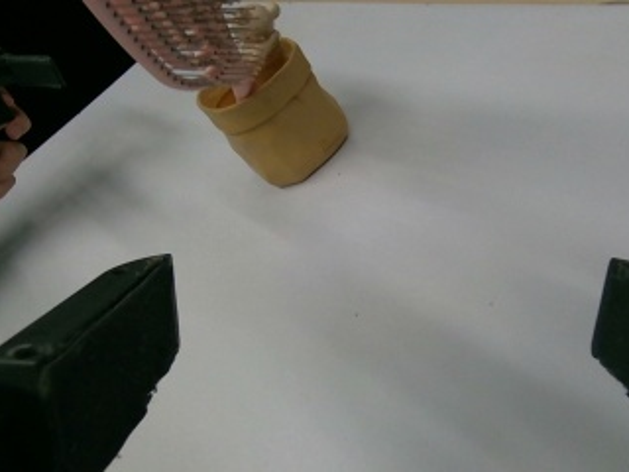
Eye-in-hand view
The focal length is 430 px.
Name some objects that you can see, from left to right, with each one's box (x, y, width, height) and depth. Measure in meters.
- pink hair brush: [83, 0, 196, 100], 0.195 m
- tan fabric pot: [197, 37, 151, 150], 0.281 m

